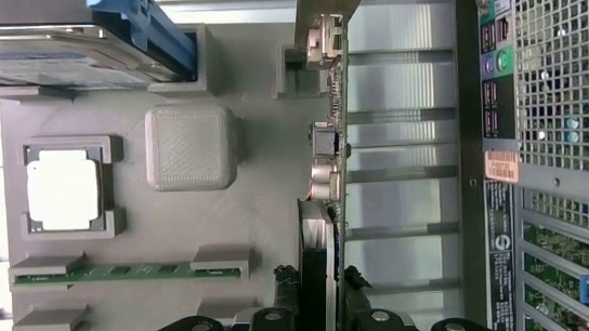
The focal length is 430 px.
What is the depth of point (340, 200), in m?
0.14
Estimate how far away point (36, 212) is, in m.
0.26
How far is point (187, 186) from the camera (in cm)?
14.2
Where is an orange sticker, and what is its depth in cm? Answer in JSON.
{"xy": [500, 163], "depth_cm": 25.6}
